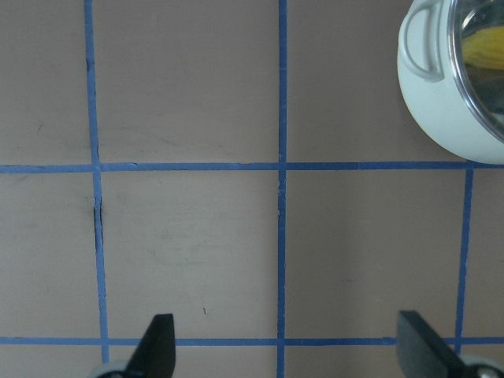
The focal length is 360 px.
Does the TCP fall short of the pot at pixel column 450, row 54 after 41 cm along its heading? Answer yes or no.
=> No.
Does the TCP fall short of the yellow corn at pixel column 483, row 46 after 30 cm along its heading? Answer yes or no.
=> No.
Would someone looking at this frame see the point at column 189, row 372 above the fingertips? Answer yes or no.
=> No.
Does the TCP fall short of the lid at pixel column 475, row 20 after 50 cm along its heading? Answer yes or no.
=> No.
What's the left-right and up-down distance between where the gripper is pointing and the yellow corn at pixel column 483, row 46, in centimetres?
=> Right 21.9 cm, up 18.0 cm.
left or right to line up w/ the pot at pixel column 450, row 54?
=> Right.
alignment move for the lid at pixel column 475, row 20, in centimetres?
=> Right 23.1 cm, up 21.9 cm.
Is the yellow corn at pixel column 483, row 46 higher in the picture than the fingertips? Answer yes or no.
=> Yes.
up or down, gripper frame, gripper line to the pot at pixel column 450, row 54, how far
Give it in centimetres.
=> Up 15.9 cm.
